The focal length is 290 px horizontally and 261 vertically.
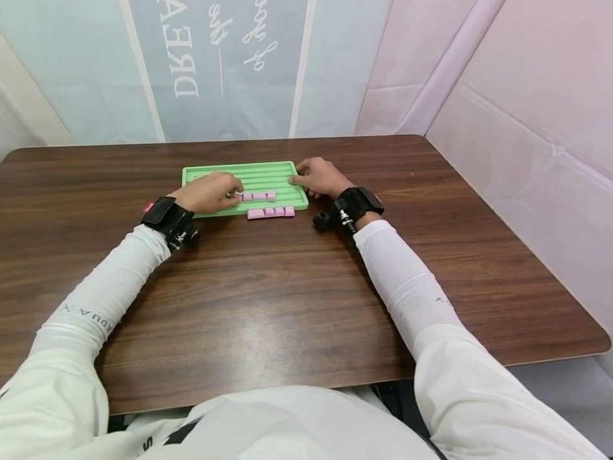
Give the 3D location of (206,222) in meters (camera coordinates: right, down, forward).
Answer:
(-0.178, -0.015, 0.510)

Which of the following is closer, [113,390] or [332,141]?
[113,390]

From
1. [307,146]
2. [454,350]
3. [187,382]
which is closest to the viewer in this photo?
[454,350]

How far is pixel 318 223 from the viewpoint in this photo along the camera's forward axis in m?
0.532

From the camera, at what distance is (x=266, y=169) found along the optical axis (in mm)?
615

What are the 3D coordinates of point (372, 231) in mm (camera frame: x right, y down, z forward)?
(99, 3, 464)

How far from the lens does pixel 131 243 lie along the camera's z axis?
36.2 centimetres

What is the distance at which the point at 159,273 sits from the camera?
432mm

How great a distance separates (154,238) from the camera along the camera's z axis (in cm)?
37.1

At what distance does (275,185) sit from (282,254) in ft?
0.560

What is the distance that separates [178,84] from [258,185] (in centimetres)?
28.0

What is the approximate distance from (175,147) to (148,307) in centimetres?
44.6

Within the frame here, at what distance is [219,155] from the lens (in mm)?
655

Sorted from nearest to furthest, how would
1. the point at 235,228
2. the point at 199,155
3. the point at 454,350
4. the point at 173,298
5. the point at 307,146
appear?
the point at 454,350, the point at 173,298, the point at 235,228, the point at 199,155, the point at 307,146

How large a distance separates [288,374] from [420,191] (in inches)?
18.78

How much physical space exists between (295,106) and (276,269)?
427 millimetres

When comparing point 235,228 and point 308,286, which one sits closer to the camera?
point 308,286

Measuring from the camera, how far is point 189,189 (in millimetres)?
425

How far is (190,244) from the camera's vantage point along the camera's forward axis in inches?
18.83

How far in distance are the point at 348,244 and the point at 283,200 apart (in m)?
0.150

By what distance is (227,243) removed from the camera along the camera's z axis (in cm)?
48.9

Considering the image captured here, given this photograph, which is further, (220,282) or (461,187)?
(461,187)

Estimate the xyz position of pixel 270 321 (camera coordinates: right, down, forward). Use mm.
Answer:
(-50, 143, 411)
